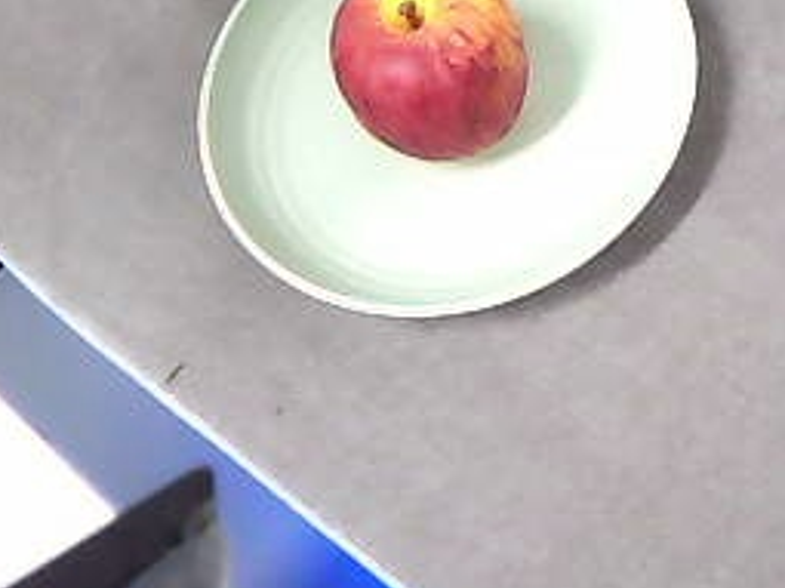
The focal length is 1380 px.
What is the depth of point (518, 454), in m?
0.50
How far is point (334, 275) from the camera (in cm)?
52.4
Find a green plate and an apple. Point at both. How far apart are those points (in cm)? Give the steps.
Green plate: pixel (377, 229), depth ≈ 53.9 cm
Apple: pixel (432, 60), depth ≈ 49.2 cm
Difference across the image ≈ 6.5 cm
Depth difference = 53.9 - 49.2 = 4.7 cm
Straight-line distance = sqrt(difference across the image^2 + depth difference^2) = sqrt(6.5^2 + 4.7^2) = 8.0 cm
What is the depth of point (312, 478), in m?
0.51
